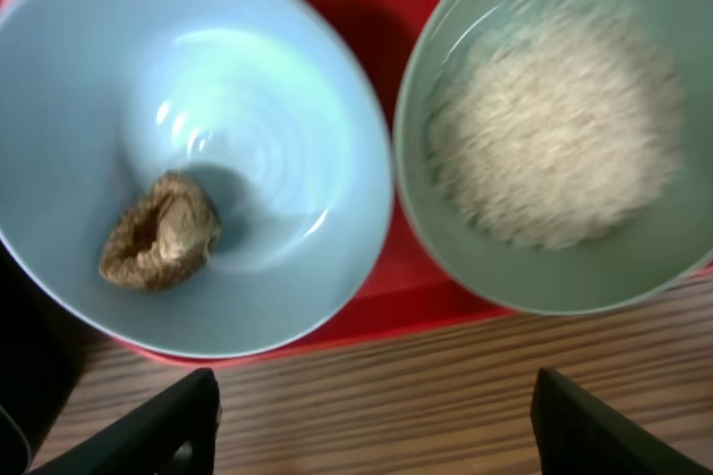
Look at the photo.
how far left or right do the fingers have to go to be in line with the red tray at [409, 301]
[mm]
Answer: 14 to the right
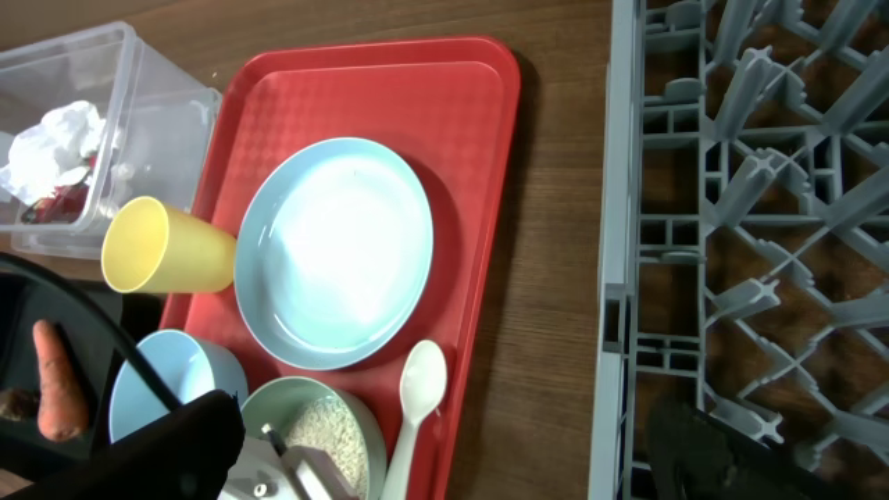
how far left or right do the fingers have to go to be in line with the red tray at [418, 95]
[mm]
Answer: 20 to the left
